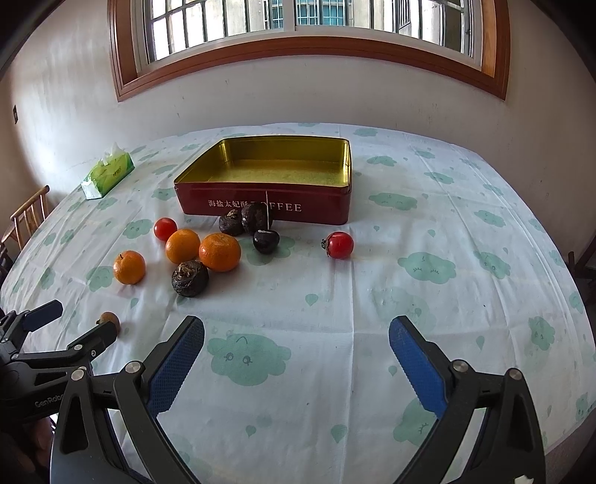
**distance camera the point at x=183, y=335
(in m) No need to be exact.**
0.09 m

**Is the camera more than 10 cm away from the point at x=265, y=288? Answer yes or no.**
Yes

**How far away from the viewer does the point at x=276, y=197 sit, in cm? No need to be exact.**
26 cm

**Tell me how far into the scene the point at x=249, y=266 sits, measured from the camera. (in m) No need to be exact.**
0.23 m

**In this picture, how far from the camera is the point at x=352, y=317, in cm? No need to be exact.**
19 cm

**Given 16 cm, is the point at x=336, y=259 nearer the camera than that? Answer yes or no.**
No

